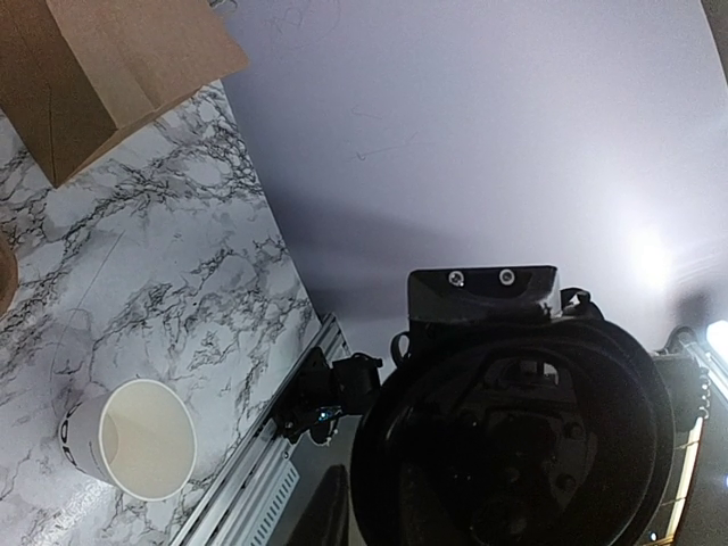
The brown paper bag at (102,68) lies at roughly 23.1 cm from the camera.
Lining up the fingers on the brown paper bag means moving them 22.4 cm to the left and 15.0 cm up.
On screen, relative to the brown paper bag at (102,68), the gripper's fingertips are lower.
